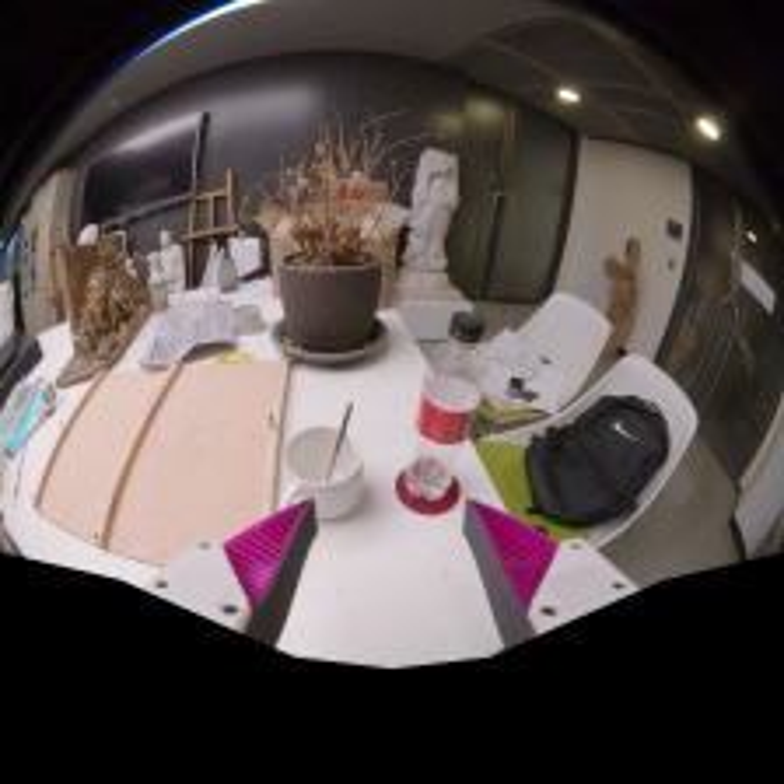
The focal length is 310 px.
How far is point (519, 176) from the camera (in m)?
2.478
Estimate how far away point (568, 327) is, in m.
1.125
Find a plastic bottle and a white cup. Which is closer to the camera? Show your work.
Plastic bottle: pixel (449, 397), depth: about 28.5 cm
White cup: pixel (306, 460), depth: about 36.6 cm
Compare the depths: 28.5 < 36.6
Closer: plastic bottle
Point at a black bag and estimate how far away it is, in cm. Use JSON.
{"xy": [593, 470], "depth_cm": 65.7}
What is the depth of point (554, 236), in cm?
302.0
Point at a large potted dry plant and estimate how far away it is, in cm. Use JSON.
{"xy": [330, 288], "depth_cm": 54.0}
